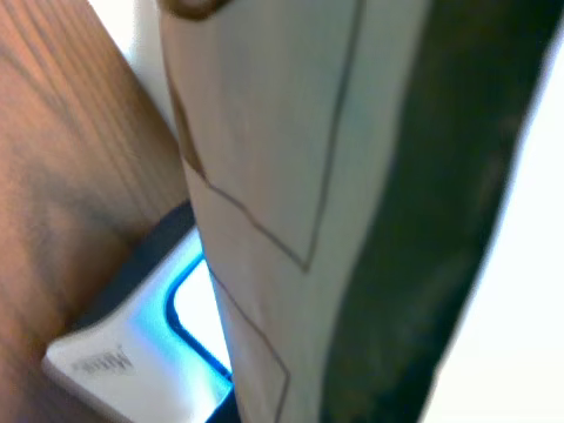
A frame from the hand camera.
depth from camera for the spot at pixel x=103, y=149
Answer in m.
0.227
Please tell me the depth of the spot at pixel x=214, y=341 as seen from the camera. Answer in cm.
16.9
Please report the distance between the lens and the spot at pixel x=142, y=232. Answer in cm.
23.5
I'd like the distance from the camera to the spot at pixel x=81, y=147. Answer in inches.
8.5
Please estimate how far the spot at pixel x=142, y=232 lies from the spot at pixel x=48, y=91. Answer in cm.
9.3
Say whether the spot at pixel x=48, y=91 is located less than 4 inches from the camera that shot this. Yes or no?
No
